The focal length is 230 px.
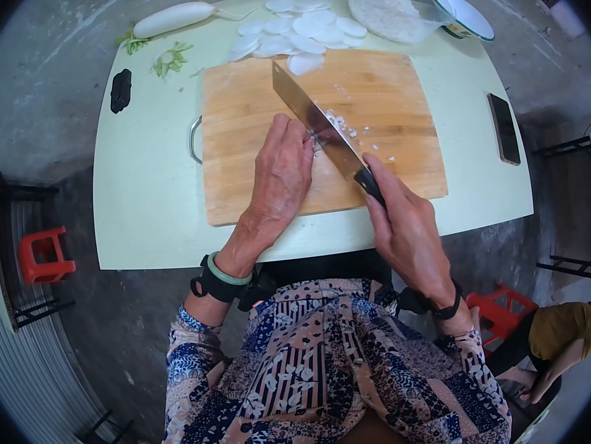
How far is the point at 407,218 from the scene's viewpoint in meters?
0.195

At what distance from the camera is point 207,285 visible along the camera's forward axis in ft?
0.934

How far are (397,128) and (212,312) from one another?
1.273 ft

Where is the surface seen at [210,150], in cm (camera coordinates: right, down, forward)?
(-12.8, -10.8, 31.5)

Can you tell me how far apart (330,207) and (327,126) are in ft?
0.382

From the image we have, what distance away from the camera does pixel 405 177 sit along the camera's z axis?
0.308 meters

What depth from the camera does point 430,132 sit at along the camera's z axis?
0.308 metres

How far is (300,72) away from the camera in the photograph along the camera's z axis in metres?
0.305

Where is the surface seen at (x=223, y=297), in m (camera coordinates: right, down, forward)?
(-0.098, 0.104, 0.291)

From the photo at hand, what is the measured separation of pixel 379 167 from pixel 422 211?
0.065 meters

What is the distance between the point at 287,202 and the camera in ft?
0.850

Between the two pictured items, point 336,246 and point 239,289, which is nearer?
point 239,289

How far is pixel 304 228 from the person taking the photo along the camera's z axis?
1.088ft

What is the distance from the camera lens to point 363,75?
1.000ft

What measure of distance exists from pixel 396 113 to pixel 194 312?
0.431 metres

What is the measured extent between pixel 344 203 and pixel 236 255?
0.166 meters

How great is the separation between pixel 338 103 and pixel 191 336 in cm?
40.9

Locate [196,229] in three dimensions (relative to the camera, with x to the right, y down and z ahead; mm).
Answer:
(-154, 12, 332)

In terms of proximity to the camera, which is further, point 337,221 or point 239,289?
point 337,221

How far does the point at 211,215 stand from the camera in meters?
0.313
